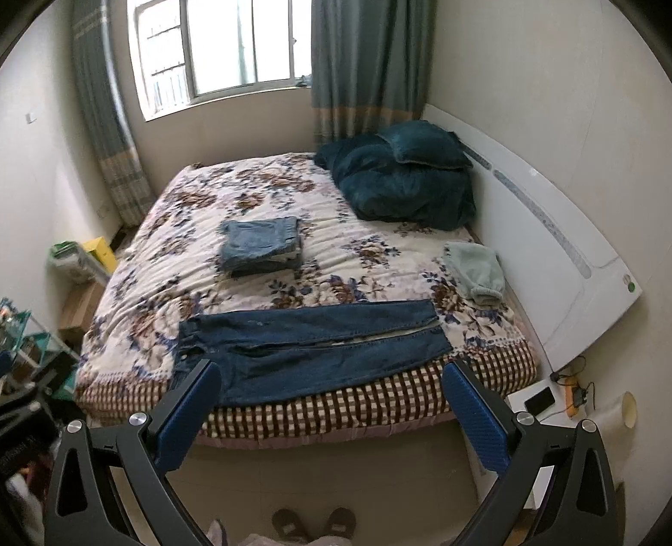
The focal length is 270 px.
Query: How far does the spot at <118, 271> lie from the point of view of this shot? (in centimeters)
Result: 96.5 centimeters.
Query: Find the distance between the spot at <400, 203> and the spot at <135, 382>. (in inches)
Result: 49.5 inches.
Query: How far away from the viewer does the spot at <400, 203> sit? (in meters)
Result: 1.142 meters.
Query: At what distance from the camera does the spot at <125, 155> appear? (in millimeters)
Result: 1459 millimeters.
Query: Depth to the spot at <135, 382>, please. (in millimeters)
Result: 585 millimeters.
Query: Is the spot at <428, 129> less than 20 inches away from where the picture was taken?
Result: No.
